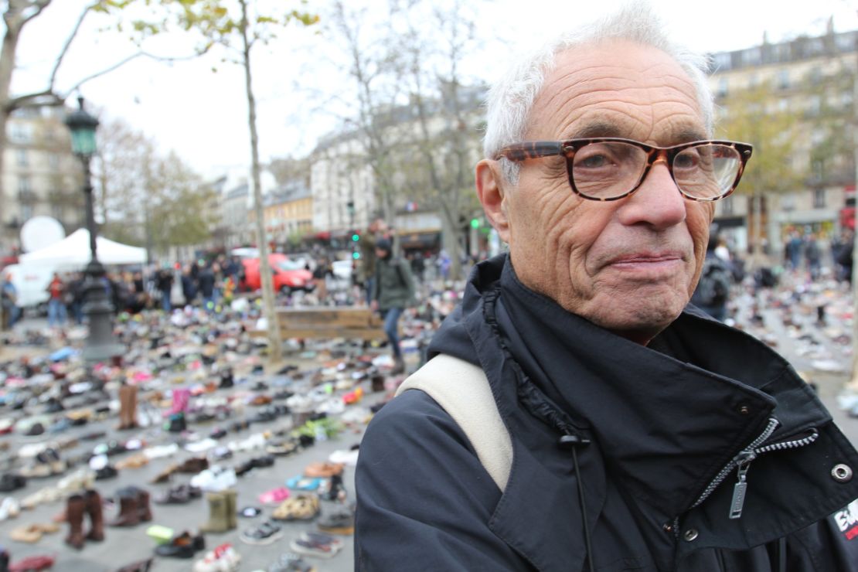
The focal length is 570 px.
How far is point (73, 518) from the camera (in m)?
4.07
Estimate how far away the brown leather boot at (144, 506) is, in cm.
442.2
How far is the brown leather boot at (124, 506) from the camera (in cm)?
436.3
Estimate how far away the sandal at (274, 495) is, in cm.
463.7
